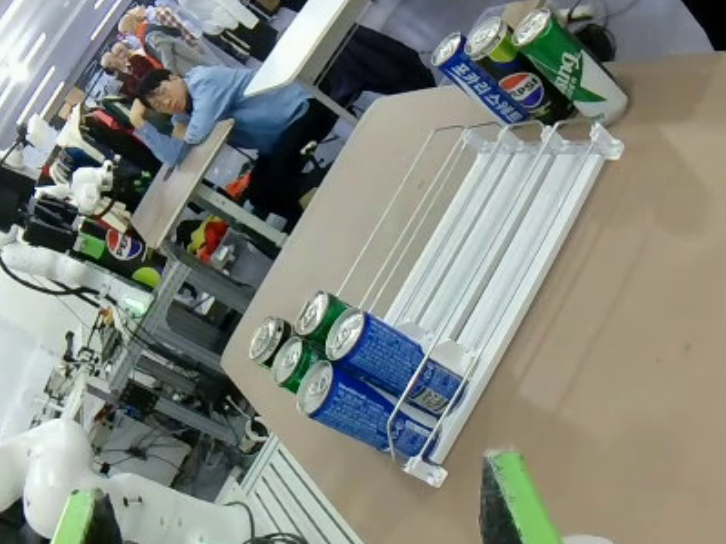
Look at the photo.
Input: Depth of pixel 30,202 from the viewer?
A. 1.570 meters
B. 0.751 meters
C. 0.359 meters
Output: B
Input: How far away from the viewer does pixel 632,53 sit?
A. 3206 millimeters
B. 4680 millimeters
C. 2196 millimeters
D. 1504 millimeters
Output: C
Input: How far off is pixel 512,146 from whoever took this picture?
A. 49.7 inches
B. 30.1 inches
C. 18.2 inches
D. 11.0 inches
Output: B
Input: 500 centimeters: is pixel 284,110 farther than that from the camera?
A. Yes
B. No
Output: B
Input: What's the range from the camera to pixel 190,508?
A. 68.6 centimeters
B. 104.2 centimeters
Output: B
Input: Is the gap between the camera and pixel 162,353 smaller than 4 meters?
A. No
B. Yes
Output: B
